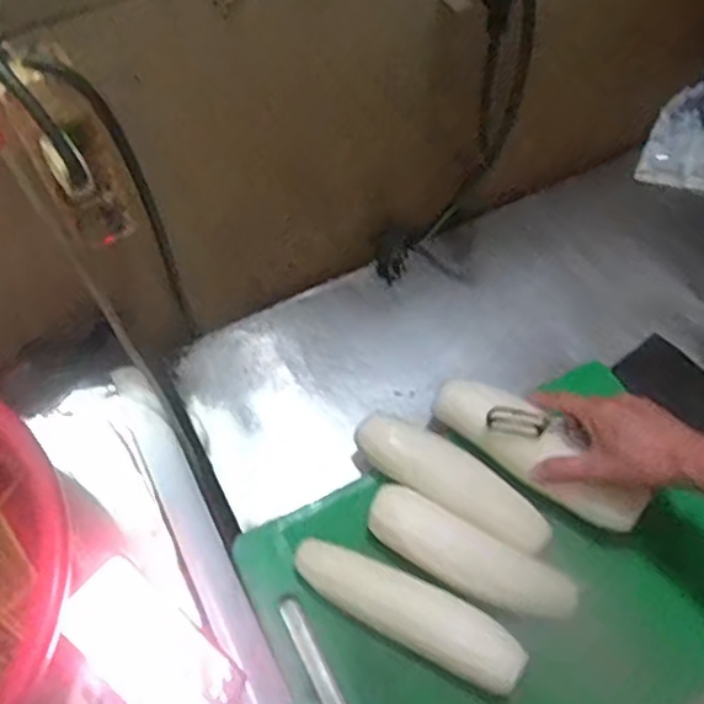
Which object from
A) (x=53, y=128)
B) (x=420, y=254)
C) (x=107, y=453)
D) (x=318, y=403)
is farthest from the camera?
(x=420, y=254)

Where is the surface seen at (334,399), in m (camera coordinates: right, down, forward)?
(-0.021, 0.055, 0.829)

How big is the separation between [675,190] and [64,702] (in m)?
0.940

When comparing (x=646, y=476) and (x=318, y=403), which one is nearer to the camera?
(x=646, y=476)

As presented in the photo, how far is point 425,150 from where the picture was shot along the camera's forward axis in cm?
79.0

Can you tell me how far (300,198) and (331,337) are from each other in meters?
0.172

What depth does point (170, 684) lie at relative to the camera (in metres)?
0.593

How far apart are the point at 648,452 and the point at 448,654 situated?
0.250 metres

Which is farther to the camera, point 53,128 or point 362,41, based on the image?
point 362,41

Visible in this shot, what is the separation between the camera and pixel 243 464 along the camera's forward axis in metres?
0.821

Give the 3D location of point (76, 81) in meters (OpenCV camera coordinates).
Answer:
(-0.190, -0.186, 0.494)

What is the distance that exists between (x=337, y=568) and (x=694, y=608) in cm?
35.5

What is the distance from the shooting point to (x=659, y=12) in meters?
0.928

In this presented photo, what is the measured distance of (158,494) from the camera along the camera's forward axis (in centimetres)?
68.3

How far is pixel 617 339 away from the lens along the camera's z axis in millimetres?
873

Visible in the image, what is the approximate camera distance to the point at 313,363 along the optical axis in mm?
845

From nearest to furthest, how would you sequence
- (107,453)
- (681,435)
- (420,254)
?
(681,435) < (107,453) < (420,254)

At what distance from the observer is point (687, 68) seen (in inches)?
37.79

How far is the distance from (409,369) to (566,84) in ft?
1.517

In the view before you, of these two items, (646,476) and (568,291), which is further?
(568,291)

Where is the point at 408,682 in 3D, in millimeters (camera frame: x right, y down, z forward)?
(54, 317, 686)

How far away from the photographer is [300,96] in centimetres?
77.6

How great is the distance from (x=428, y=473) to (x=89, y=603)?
33.3 cm
